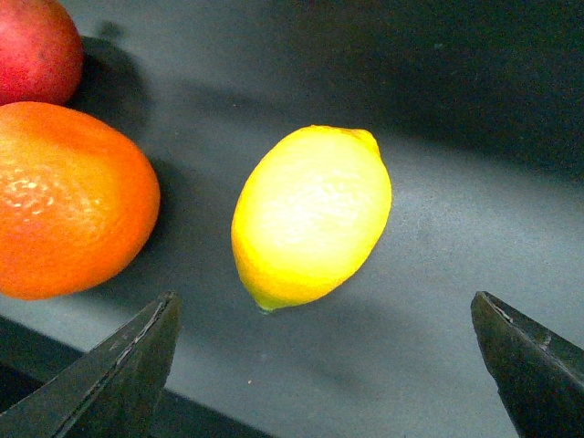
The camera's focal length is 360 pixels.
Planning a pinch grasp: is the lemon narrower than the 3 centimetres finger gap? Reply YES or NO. NO.
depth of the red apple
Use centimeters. 18.8 centimetres.
